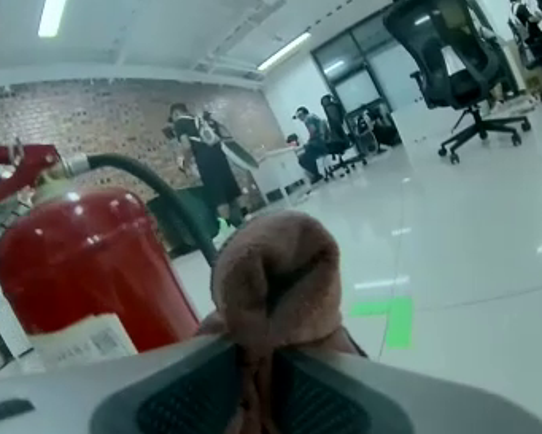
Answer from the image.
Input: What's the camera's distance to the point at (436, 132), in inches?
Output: Somewhere near 116.7 inches.
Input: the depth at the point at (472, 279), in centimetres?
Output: About 41.7 centimetres from the camera.
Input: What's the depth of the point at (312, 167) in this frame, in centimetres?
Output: It's roughly 374.8 centimetres from the lens.
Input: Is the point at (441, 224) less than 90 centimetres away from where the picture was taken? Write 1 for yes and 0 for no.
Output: 1
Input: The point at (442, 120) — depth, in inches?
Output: Maybe 112.8 inches.
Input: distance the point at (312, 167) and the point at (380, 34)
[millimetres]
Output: Best guess: 3198 millimetres.
